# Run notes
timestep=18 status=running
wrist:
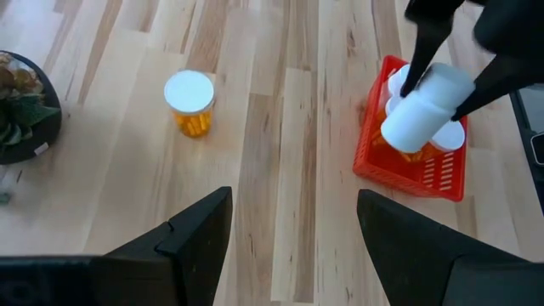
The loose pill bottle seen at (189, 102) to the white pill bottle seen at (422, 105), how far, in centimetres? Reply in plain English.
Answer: Straight line: 19.7 centimeters.
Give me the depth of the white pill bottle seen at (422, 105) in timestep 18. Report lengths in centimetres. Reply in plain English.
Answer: Approximately 21.3 centimeters.
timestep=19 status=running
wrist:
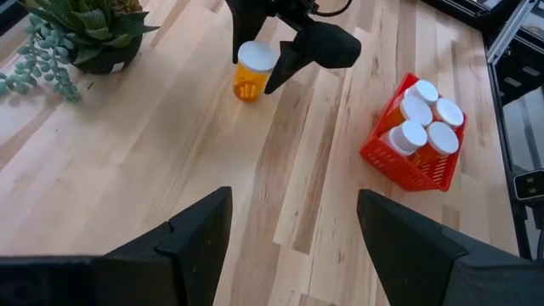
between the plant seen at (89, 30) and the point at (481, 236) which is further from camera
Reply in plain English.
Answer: The point at (481, 236), I'd say.
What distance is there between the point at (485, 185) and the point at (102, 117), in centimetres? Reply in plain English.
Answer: My estimate is 54.9 centimeters.
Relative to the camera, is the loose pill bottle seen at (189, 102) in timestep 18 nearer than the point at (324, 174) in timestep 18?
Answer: Yep
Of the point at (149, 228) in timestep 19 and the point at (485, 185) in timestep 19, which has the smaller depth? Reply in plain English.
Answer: The closer one is the point at (149, 228) in timestep 19.
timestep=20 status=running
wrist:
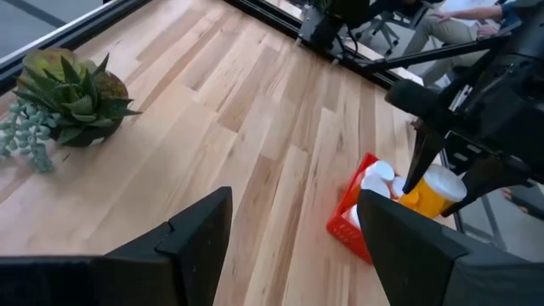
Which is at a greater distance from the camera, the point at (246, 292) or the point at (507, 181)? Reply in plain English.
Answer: That's the point at (246, 292).
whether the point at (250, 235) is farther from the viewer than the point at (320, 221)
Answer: Nope
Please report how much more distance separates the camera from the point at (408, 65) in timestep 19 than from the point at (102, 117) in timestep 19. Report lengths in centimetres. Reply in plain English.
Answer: The point at (408, 65) in timestep 19 sits 21.0 centimeters further back.
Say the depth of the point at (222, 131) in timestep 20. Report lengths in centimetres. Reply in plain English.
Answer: Looks like 43.2 centimeters.
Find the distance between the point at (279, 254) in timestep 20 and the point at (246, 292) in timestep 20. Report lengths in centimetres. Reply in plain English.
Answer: Approximately 6.4 centimeters.
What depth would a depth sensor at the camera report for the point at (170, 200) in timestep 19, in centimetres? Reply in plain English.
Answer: The camera is 28.4 centimeters from the point at (170, 200) in timestep 19.
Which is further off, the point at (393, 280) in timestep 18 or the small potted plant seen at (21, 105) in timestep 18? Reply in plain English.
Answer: Farther: the small potted plant seen at (21, 105) in timestep 18
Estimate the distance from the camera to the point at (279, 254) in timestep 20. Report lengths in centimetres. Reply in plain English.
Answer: Maybe 35.2 centimeters.
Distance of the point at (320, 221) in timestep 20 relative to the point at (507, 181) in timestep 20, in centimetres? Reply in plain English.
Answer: They're about 22.6 centimeters apart.
